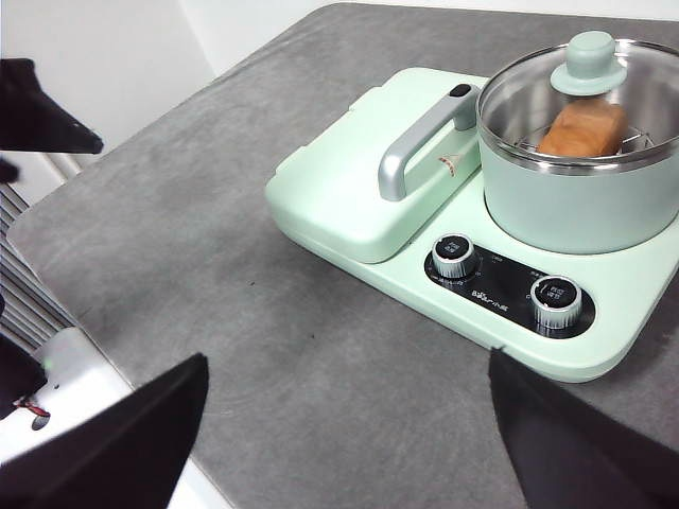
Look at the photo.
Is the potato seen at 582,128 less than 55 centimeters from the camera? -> yes
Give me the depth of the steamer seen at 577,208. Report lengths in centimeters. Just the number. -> 33.6
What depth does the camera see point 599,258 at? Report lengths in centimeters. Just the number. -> 36.2
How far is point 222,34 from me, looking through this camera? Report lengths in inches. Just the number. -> 52.4
